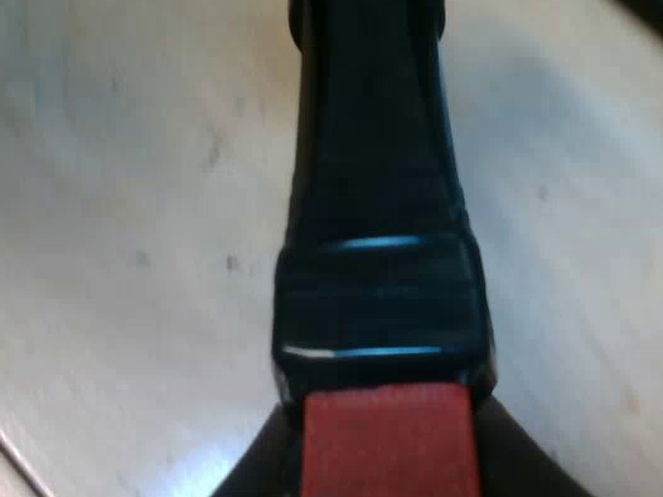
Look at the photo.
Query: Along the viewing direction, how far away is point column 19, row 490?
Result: 219 millimeters
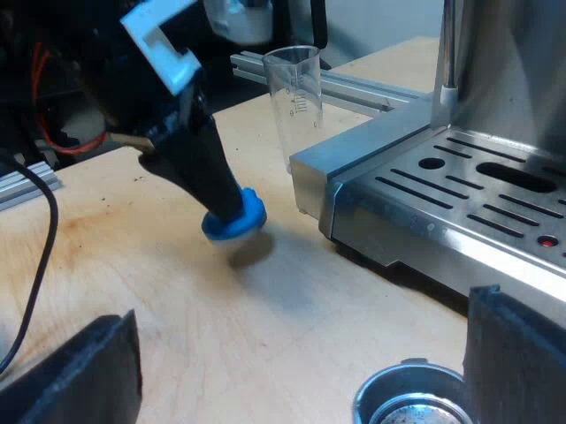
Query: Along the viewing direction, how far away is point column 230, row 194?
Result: 380 millimeters
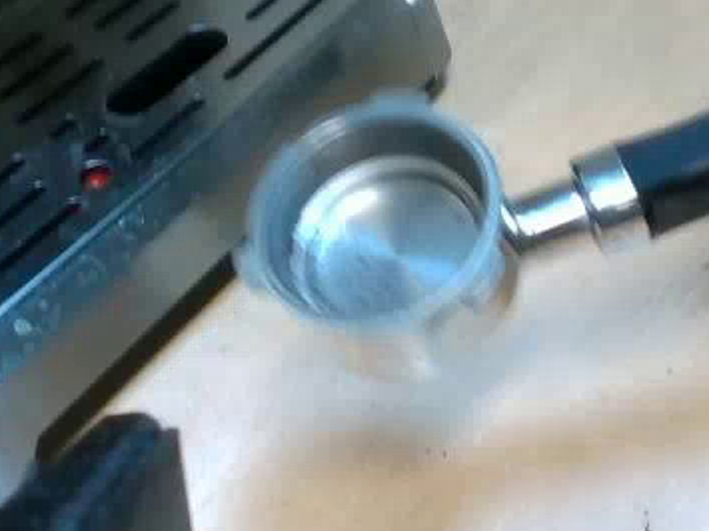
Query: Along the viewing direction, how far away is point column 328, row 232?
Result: 310 millimeters
